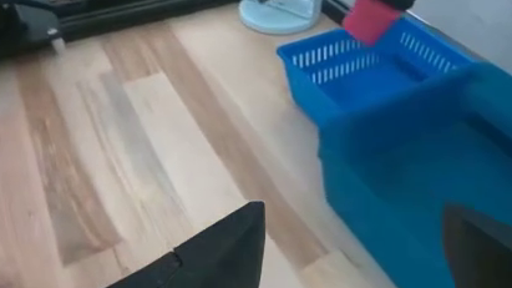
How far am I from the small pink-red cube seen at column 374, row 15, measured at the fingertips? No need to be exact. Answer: Looks like 9 inches.
